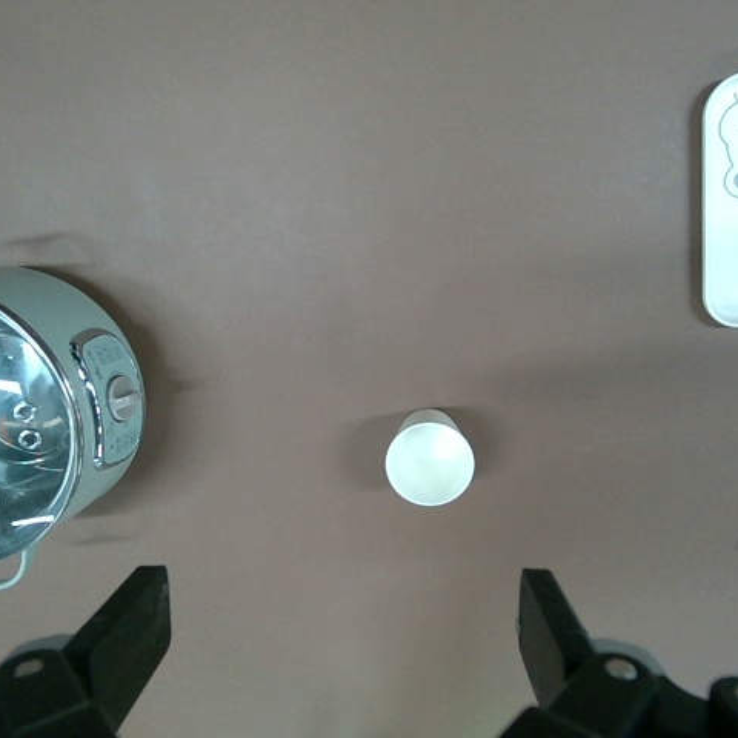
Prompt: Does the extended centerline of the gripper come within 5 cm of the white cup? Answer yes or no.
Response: No.

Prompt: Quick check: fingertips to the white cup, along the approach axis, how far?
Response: The fingertips would come level with the white cup after a forward move of 34.7 cm.

